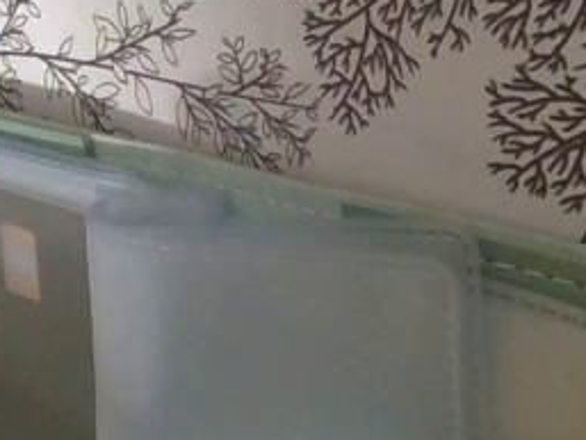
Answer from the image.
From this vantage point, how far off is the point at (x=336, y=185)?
4.0 inches.
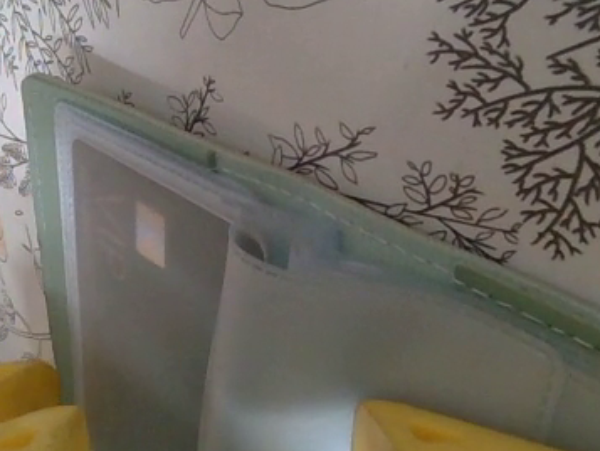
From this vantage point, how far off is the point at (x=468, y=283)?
3.2 inches.
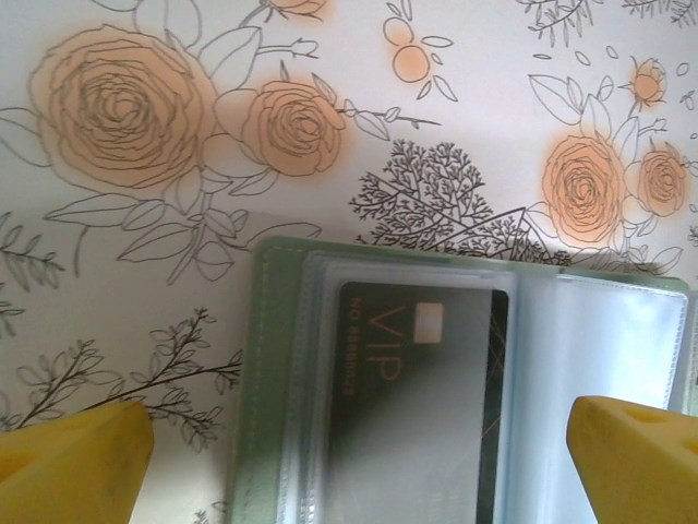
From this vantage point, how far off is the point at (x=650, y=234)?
6.4 inches.
